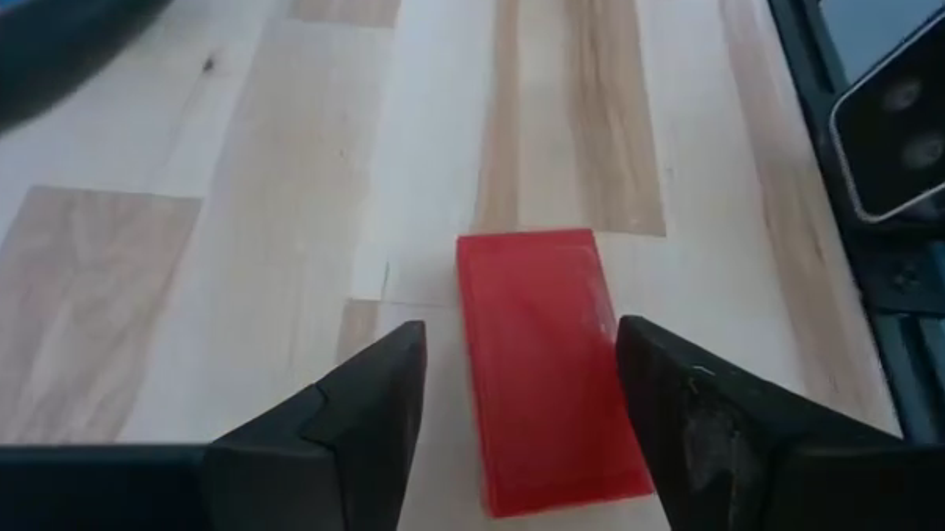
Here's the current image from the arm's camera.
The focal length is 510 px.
What distance separates the flat red rectangle @ column 549, row 365 from the camera? Give it in cm. Roughly is fine. Digits only. 11
